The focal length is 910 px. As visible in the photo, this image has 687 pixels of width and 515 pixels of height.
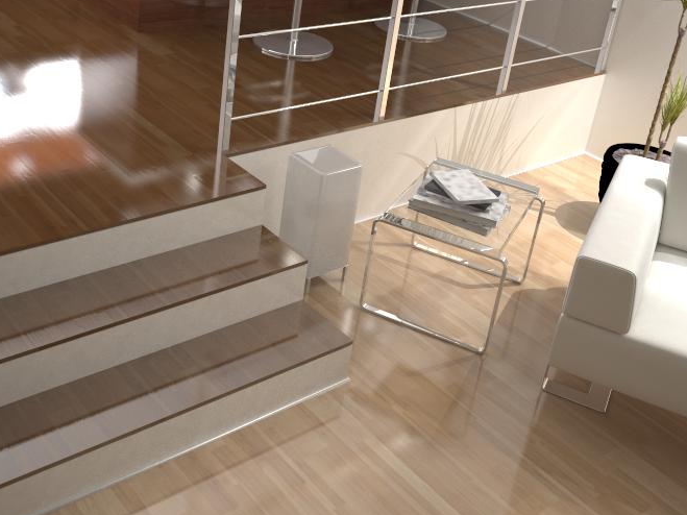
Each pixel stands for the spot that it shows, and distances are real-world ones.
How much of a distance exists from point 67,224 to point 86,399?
508 mm

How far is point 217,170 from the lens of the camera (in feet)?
9.96

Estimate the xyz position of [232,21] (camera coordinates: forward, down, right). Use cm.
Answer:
(291, -77, -36)

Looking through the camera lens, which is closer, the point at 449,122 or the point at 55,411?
the point at 55,411

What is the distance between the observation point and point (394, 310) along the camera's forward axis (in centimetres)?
330

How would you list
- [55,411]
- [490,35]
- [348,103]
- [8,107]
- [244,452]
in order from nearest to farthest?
[55,411]
[244,452]
[8,107]
[348,103]
[490,35]

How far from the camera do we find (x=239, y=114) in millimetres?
3472

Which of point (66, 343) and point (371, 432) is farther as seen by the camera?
point (371, 432)

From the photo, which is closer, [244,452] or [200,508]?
[200,508]

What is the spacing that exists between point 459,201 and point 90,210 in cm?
117

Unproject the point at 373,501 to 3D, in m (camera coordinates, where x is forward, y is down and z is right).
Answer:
(2.51, 0.64, 0.08)

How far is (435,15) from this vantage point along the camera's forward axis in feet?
16.6

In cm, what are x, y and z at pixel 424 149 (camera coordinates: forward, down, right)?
(388, -46, 35)

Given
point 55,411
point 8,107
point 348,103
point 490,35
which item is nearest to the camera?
point 55,411

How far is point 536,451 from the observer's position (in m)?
2.78

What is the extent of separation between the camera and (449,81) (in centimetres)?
411

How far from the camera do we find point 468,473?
2656 millimetres

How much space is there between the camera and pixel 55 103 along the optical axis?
10.9 ft

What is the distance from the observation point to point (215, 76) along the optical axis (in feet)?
12.4

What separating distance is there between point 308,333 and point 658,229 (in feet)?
3.89

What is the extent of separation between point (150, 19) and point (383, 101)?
1305mm

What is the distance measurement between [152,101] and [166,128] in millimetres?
257

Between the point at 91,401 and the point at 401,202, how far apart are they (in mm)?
1242
